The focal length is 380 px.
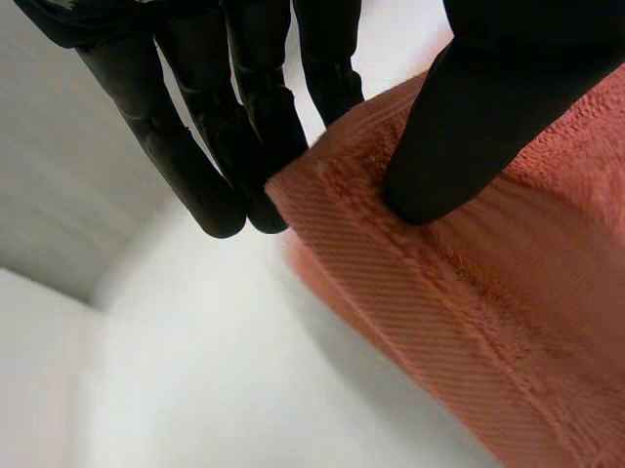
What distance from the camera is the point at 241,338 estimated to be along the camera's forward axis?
0.327m

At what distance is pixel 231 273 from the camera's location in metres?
0.399

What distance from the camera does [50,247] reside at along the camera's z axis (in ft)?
1.757

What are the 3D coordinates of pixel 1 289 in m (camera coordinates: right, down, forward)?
(-0.391, 0.065, 0.476)

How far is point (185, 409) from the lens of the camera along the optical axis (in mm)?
321

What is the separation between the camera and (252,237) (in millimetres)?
413

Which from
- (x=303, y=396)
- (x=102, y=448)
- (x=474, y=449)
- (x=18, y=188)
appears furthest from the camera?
(x=18, y=188)

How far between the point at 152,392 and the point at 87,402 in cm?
11.8

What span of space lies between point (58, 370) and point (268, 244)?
29.0cm

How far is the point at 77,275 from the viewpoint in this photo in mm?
569

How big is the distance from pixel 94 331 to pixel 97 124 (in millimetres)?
285

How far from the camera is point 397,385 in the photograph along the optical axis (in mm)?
216

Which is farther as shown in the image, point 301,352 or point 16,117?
point 16,117

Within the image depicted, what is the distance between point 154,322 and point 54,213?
224 mm

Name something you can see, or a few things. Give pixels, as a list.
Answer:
- towel (508, 292)

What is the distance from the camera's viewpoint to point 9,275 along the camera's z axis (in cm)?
50.5

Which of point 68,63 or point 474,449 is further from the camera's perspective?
point 68,63

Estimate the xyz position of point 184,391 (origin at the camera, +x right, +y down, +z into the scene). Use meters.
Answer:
(-0.114, 0.136, 0.336)
